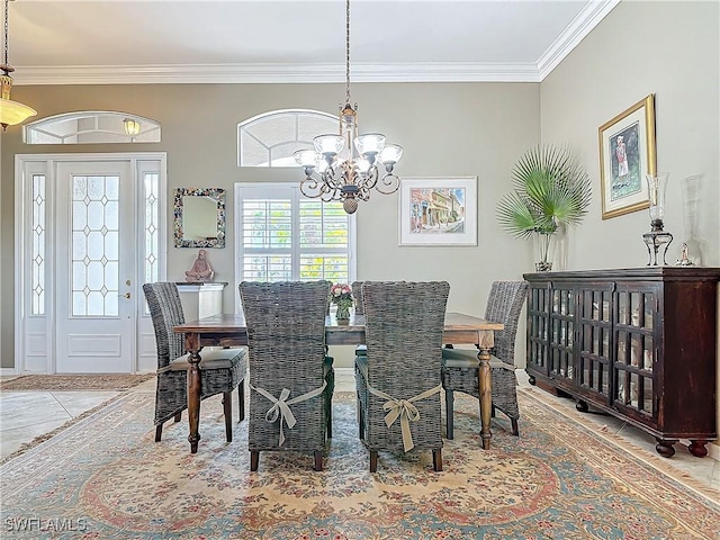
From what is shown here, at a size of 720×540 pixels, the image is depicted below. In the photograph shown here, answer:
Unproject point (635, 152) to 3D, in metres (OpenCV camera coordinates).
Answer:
(1.90, -0.81, 3.33)

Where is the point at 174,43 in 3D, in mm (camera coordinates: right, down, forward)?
(-1698, -2080, 4410)

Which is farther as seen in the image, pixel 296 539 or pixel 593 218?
pixel 593 218

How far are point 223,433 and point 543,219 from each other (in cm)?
315

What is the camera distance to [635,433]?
299cm

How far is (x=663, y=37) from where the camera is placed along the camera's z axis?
9.90ft

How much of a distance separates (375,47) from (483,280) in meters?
2.51

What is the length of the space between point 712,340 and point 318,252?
11.2 feet

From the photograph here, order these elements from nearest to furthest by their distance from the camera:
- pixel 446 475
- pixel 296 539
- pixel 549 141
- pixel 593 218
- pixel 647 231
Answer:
pixel 296 539, pixel 446 475, pixel 647 231, pixel 593 218, pixel 549 141

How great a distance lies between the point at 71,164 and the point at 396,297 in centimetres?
436

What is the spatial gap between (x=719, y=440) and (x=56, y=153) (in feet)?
19.8

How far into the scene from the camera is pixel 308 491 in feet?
7.31

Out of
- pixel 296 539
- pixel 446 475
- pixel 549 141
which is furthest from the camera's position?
pixel 549 141

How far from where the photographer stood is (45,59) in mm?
4734

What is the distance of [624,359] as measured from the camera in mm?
2820

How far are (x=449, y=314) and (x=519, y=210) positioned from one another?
1.57m

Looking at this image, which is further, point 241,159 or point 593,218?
point 241,159

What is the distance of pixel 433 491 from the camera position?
2.22 m

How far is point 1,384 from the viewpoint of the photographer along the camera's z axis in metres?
4.56

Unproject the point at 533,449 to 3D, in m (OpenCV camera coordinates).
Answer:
(0.99, 1.03, 2.75)

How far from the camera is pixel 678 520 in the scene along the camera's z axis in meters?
1.92

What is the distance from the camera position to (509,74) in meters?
4.96

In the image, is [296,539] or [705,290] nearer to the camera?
[296,539]
